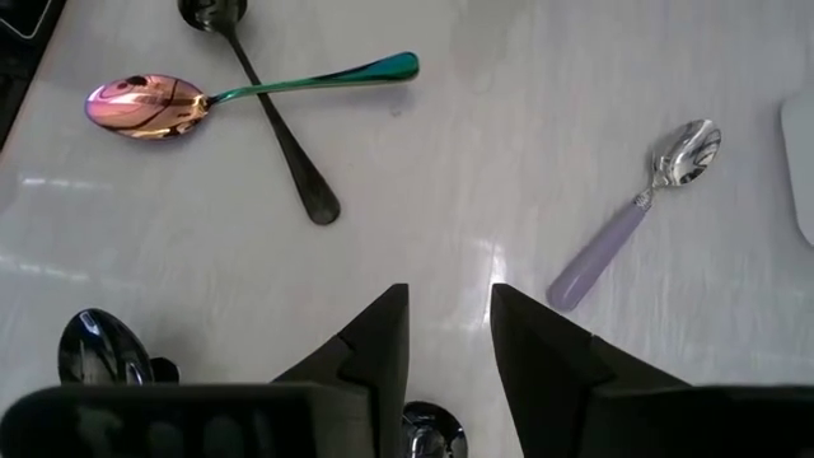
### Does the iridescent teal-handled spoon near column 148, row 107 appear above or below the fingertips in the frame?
above

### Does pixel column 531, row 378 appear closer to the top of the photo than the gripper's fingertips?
no

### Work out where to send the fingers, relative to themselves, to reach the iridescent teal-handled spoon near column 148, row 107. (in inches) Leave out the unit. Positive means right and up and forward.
[-6.4, 1.6, 5.9]

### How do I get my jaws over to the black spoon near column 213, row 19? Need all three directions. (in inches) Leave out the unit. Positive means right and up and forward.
[-5.5, 3.6, 7.7]

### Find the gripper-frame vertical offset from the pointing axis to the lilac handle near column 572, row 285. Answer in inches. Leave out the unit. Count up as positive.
-2.5

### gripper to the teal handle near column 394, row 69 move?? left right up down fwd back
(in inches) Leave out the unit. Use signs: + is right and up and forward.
[-0.9, 2.4, 7.1]

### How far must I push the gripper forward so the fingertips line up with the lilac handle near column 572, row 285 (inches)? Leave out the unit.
5.2

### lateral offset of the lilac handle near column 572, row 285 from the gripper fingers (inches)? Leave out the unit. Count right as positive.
3.4

